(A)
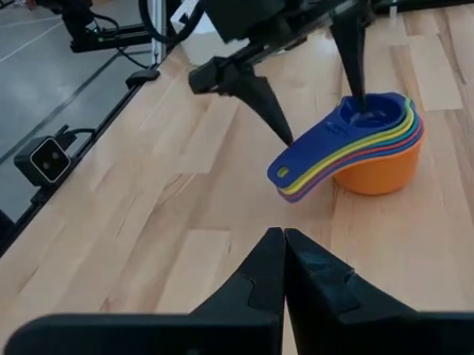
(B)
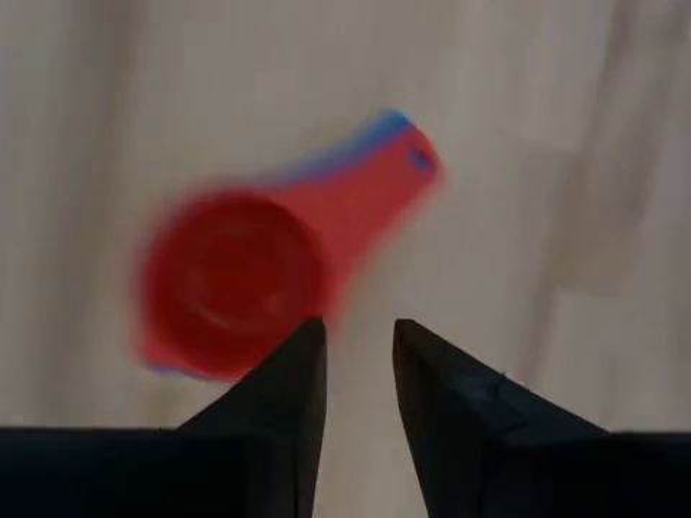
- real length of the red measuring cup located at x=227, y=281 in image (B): 181 mm
